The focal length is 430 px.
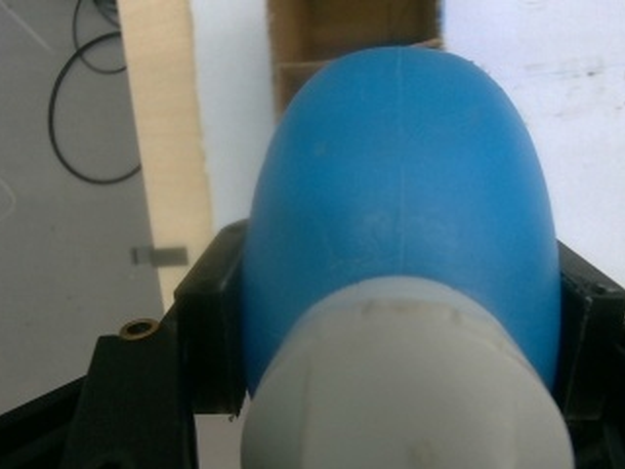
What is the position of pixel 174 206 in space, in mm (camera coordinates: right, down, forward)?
(-151, -31, 478)

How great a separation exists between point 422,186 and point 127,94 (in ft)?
4.070

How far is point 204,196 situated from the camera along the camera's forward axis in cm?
46.9

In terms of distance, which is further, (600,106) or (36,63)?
(36,63)

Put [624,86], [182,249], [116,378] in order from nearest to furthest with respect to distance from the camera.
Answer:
[116,378]
[624,86]
[182,249]

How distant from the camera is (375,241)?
0.230 feet

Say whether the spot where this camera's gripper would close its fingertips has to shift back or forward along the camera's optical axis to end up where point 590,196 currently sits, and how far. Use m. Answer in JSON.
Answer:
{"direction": "forward", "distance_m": 0.263}

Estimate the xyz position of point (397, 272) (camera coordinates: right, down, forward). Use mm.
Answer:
(14, 6, 68)

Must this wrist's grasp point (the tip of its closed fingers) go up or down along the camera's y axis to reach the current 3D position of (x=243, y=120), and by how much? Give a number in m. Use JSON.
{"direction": "up", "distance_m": 0.123}

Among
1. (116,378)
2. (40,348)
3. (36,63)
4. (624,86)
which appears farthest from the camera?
(40,348)

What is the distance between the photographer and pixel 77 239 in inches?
48.83

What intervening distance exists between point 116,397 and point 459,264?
0.179 feet

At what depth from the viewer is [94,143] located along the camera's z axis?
3.888 feet

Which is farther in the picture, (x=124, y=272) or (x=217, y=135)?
(x=124, y=272)

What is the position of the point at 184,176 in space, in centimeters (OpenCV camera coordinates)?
(-13.8, -6.2, 46.9)

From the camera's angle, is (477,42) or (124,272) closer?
(477,42)

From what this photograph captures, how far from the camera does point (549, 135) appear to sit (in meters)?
0.375

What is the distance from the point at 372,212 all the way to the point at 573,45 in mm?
398

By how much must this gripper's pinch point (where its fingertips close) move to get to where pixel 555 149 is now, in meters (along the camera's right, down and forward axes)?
(0.207, -0.086, 0.263)

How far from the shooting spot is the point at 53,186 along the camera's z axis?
122.8cm

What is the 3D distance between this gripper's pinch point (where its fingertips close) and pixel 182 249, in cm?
40.6

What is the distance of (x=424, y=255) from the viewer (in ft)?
0.225

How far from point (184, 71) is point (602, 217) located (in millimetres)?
435

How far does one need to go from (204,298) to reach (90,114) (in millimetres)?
1284

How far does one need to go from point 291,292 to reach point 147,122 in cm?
44.8

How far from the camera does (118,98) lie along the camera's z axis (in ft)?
3.786

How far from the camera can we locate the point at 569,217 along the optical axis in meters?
0.382
